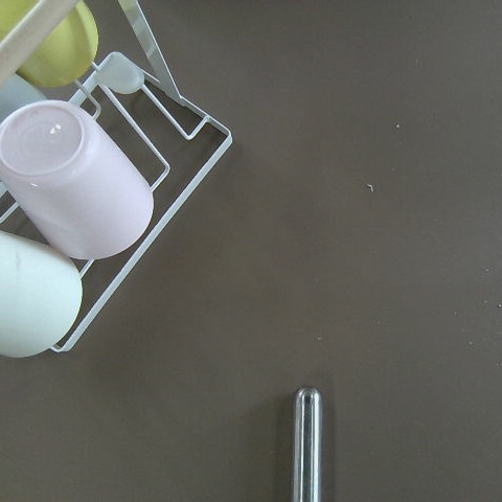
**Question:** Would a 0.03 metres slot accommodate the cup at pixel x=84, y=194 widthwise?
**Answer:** no

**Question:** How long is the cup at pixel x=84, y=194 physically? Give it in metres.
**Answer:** 0.099

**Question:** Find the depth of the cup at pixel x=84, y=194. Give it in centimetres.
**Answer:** 26.9

